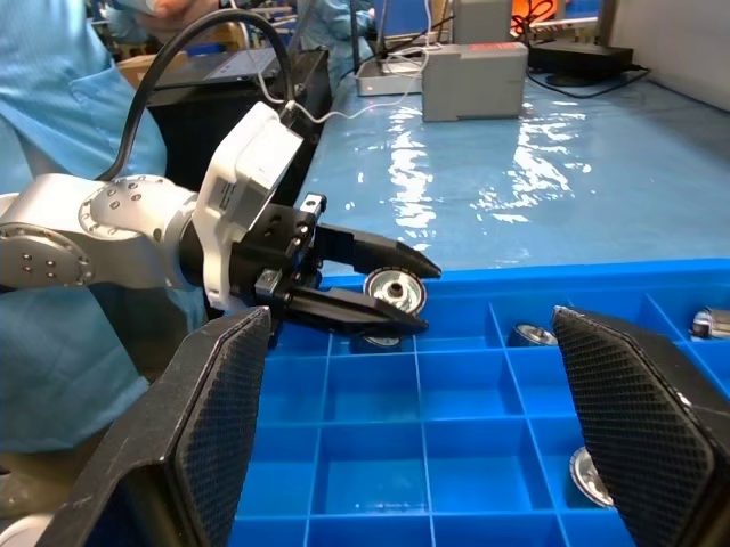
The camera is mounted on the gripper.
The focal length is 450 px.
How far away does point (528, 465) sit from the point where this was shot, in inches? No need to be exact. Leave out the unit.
9
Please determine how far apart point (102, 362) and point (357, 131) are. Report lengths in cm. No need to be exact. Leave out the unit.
54
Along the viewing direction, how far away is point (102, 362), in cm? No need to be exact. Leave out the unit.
50
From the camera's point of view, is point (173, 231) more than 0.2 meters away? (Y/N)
Y
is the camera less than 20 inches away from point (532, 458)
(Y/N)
Y
